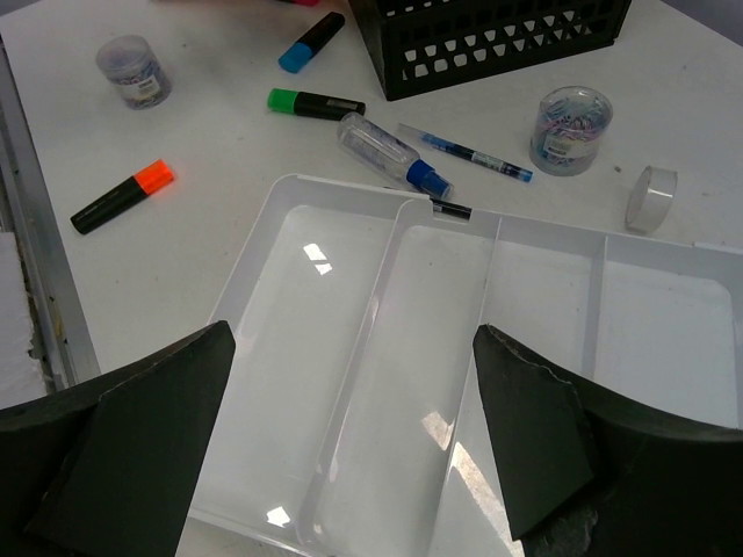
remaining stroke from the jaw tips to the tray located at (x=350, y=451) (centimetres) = 2.9
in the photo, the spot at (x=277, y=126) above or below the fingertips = above
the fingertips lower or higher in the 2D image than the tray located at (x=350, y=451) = higher
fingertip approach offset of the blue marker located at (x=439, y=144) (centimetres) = 30.5
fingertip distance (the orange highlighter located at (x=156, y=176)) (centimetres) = 39.0
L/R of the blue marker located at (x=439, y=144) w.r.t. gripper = right
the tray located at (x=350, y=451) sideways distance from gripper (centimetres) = left by 0.9
